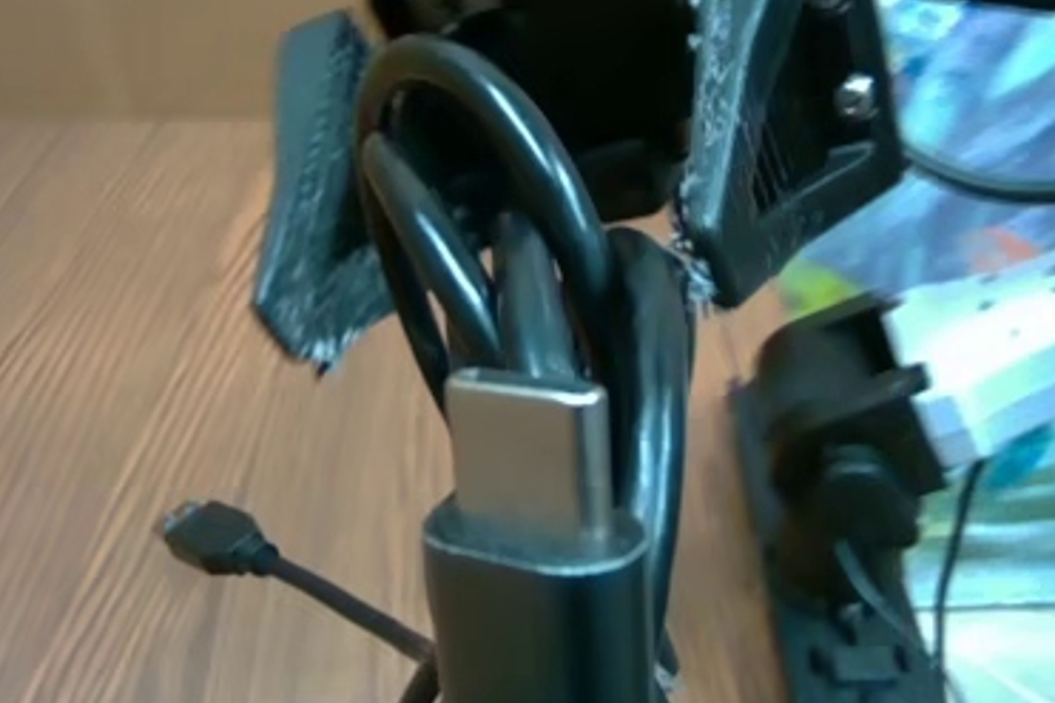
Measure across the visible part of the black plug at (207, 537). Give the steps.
Physical size ≈ 5.4 cm
Edges: (166, 537), (265, 537)
Size in the image = 265 - 166 = 99 px
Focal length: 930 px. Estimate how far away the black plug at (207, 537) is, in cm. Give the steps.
Depth = focal length * physical size / size in the image = 930 * 5.4 / 99 = 50.7 cm
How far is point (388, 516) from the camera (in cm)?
52.4
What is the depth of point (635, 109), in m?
0.21
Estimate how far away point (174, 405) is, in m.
0.59
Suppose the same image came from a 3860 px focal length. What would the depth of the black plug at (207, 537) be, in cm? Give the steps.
Depth = focal length * physical size / size in the image = 3860 * 5.4 / 99 = 210.5 cm
